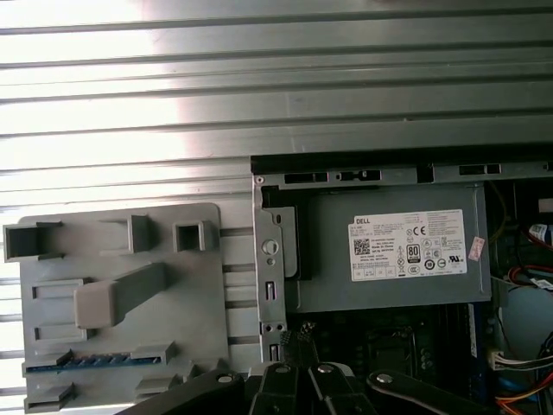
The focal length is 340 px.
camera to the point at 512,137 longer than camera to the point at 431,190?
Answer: yep
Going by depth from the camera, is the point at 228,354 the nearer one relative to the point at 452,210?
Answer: nope
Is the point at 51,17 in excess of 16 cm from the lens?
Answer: yep
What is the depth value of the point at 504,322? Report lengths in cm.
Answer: 36.9
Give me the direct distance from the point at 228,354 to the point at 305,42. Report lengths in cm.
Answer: 35.9
